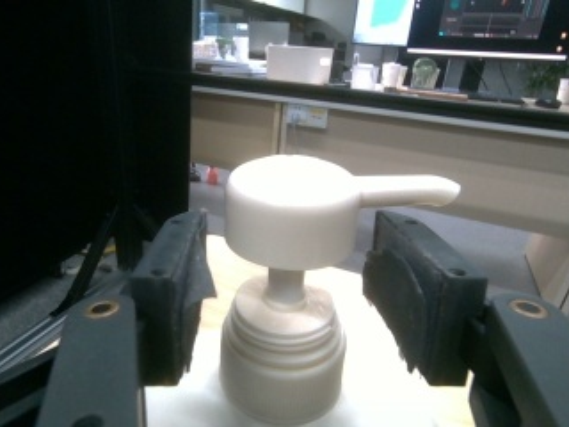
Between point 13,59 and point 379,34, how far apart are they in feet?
12.43

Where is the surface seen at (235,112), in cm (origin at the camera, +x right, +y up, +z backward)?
(-22.1, 45.0, -171.9)

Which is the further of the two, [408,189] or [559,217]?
[559,217]

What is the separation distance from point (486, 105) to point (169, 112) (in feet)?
2.96

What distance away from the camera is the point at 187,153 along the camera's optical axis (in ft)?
4.23

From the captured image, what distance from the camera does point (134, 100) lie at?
124.5 cm

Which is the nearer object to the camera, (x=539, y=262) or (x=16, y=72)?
(x=16, y=72)

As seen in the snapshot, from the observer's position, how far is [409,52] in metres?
1.75

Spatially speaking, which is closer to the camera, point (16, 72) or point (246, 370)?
point (246, 370)

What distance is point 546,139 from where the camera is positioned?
4.513ft

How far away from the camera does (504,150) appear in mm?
1427

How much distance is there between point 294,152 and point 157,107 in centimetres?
64.4

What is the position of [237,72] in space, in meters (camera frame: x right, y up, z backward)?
(-0.210, 0.624, -1.690)

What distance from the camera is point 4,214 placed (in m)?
1.10

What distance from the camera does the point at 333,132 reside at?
1596 millimetres

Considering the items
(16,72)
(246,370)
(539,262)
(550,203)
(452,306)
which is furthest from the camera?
(539,262)

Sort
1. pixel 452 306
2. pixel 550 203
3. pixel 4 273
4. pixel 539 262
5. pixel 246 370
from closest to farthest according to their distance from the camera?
pixel 452 306 → pixel 246 370 → pixel 4 273 → pixel 550 203 → pixel 539 262

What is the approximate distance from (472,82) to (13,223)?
6.306ft

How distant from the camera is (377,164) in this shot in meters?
1.59

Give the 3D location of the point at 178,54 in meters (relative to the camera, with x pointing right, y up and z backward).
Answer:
(-0.324, 0.486, -1.155)

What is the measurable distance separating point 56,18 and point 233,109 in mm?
794

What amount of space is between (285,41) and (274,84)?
160.88 inches

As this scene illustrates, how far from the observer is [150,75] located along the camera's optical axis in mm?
1180
